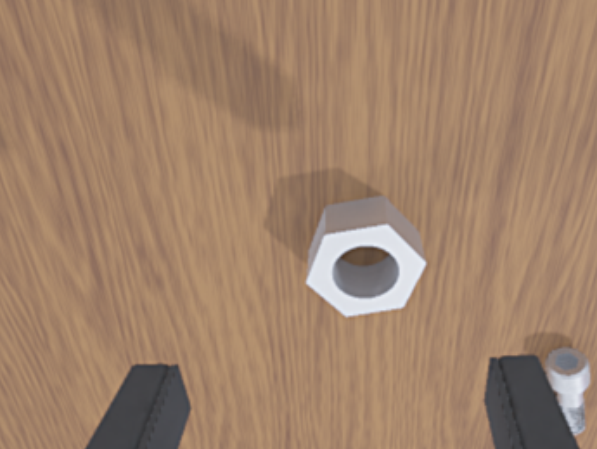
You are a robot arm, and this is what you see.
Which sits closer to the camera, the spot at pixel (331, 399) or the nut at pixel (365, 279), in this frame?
The nut at pixel (365, 279).
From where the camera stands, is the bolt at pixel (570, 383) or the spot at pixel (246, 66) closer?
The spot at pixel (246, 66).
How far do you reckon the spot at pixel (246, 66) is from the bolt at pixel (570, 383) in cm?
15.7 cm.
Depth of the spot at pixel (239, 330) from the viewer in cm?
20.4 cm.
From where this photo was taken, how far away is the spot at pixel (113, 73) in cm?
15.4 cm.
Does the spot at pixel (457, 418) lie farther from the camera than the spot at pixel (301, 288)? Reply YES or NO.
YES.
